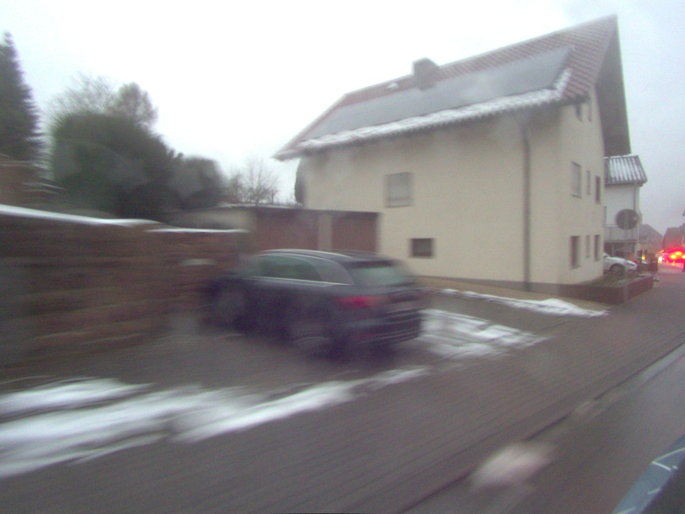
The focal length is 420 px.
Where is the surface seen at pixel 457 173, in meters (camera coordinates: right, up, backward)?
(4.19, 2.94, -15.66)

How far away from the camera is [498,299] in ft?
39.9

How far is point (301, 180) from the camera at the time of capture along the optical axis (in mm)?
20034

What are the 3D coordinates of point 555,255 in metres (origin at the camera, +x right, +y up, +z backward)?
(6.74, 0.07, -13.81)

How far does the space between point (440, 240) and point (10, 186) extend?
13.2m

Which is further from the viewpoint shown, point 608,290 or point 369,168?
point 369,168

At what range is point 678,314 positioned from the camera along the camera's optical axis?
35.9 feet

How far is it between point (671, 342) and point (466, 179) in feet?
29.7

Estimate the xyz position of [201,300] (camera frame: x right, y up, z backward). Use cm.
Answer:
(-269, -80, -799)

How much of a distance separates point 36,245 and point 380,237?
10.9 meters

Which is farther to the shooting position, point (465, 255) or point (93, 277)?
point (465, 255)

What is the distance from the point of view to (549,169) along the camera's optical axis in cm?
1377

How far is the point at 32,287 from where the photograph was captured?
16.2 feet

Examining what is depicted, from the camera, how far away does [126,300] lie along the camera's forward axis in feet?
19.2

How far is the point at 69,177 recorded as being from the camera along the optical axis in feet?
24.5

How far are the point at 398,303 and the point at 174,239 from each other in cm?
564

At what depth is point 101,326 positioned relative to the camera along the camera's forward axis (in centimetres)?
552

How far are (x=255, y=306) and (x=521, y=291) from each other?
1039 centimetres

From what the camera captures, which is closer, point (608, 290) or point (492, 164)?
point (608, 290)

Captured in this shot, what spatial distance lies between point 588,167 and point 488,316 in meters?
10.9

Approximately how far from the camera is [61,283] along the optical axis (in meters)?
5.19

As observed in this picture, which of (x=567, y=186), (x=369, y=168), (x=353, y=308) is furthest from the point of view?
(x=369, y=168)

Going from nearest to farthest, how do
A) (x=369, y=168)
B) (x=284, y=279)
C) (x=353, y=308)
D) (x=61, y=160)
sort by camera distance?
(x=353, y=308), (x=284, y=279), (x=61, y=160), (x=369, y=168)
